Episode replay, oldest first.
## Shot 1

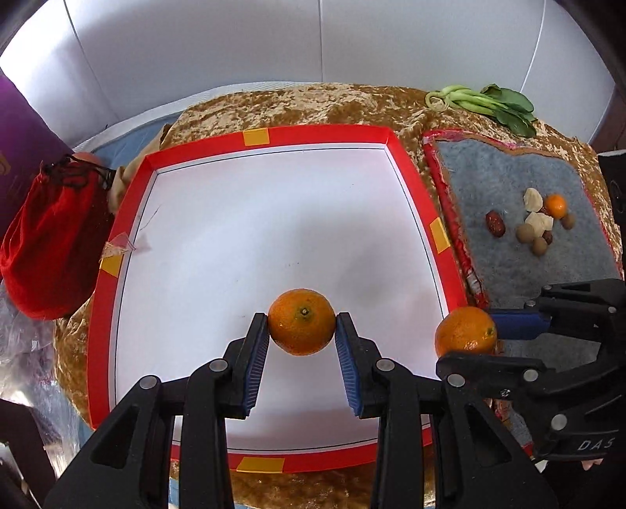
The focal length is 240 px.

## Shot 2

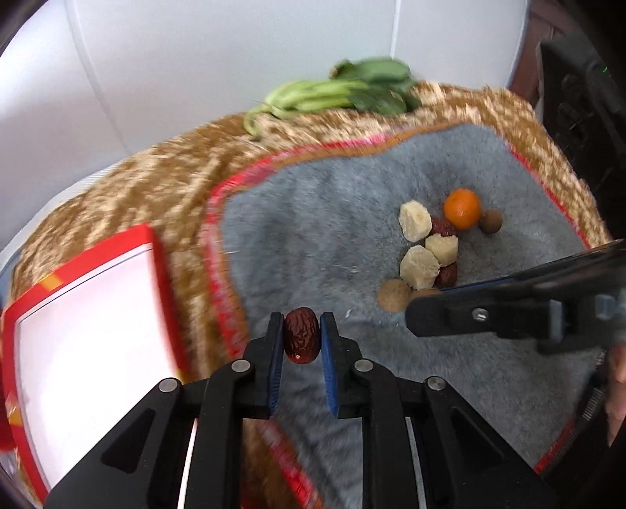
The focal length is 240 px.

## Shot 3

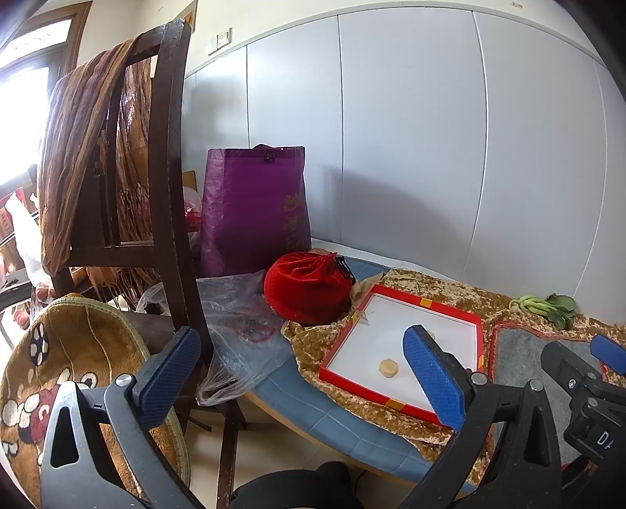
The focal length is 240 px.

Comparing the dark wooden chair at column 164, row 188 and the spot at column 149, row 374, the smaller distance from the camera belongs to the spot at column 149, row 374.
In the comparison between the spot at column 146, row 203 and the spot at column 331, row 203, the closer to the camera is the spot at column 146, row 203.
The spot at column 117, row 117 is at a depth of 24.4 cm.
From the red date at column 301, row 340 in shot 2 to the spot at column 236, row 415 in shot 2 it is 5.4 cm.
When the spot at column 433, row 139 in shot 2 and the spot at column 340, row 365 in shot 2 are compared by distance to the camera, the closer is the spot at column 340, row 365 in shot 2.
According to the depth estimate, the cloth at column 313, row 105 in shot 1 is 26.1 cm from the camera.
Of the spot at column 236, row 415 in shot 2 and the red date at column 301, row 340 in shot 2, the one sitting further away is the red date at column 301, row 340 in shot 2.
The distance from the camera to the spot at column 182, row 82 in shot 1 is 28.0 cm.
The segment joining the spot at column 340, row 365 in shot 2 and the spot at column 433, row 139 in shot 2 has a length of 24.7 cm.
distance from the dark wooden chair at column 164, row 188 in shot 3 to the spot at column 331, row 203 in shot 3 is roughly 54.2 cm
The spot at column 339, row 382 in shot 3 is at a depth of 30.8 cm.
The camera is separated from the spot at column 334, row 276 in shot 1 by 16.6 cm.
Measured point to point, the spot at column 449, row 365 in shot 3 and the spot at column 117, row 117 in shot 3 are 45.8 cm apart.
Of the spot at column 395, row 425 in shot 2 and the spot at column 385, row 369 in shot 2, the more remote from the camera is the spot at column 385, row 369 in shot 2.
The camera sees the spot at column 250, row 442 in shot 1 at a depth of 11.7 cm.
